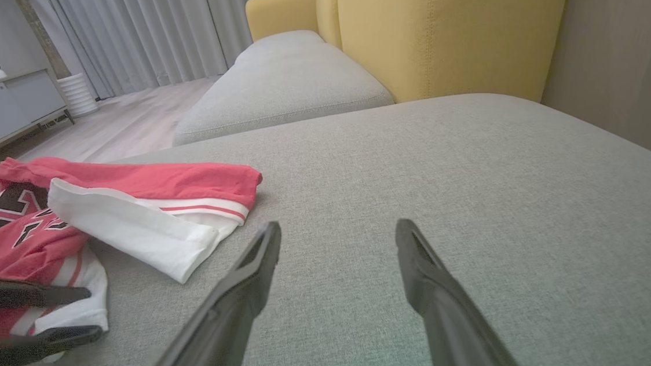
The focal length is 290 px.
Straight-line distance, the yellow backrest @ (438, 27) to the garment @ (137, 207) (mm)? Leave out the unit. 599
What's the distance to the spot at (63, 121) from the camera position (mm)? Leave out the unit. 2881
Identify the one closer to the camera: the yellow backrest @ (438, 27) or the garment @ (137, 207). garment
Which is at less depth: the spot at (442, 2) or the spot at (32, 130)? spot at (442, 2)
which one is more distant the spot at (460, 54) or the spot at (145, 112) spot at (145, 112)
